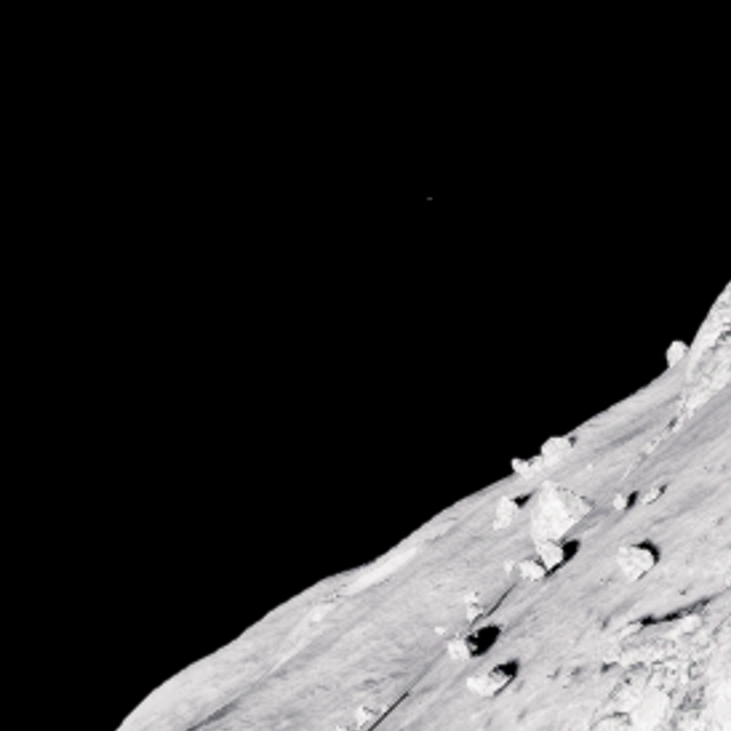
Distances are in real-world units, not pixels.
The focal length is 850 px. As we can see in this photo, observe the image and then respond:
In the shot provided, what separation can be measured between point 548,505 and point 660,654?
2418 centimetres

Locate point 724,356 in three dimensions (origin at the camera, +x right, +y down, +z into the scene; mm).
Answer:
(8469, -195, 18910)

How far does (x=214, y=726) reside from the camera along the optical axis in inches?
3226

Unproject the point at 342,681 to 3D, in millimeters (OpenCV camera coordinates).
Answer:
(-1241, 25441, 69294)

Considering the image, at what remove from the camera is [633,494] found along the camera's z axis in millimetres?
14060

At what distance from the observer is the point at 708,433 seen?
44.3ft

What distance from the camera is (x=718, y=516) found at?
10.1m

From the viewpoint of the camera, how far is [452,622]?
6405 cm

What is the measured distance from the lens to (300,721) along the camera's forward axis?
66.8 m

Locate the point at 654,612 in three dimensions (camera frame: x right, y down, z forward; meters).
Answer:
(3.34, 2.83, 9.31)

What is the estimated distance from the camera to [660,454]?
15160 millimetres

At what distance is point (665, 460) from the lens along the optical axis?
14382 mm

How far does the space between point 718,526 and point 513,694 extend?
3.31 meters

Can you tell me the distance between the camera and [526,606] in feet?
43.9
